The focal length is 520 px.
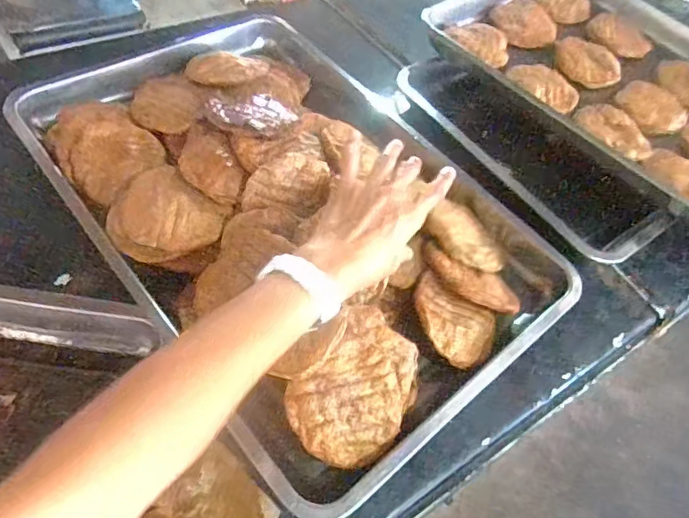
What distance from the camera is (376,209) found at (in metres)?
0.395

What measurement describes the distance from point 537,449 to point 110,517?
137.5 cm

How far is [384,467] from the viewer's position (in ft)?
1.398

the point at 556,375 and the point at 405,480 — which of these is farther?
the point at 556,375

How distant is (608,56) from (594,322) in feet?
1.441

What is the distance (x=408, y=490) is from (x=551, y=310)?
0.779 ft

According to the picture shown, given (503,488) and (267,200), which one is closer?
(267,200)

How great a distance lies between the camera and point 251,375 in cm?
31.3

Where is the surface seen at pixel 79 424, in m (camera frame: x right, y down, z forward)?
(-0.125, 0.078, 0.248)

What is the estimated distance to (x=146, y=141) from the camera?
2.006 feet

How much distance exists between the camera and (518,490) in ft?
4.387

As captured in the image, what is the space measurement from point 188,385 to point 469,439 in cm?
32.1

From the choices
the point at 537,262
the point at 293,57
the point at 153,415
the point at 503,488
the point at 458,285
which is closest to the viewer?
the point at 153,415

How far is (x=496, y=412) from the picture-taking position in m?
0.518

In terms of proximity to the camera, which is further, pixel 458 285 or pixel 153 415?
pixel 458 285

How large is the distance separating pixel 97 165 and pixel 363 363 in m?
0.371

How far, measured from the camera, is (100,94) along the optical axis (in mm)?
659

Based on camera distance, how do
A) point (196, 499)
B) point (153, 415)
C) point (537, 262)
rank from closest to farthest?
point (153, 415) → point (196, 499) → point (537, 262)

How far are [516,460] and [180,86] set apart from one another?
1.224 m

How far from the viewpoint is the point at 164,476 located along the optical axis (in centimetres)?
27.1

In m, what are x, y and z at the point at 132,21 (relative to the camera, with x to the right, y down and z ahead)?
(-0.652, -0.729, 1.628)

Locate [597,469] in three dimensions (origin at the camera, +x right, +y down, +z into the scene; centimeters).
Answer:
(68.6, 56.9, 140.2)

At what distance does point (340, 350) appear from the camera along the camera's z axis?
462 mm
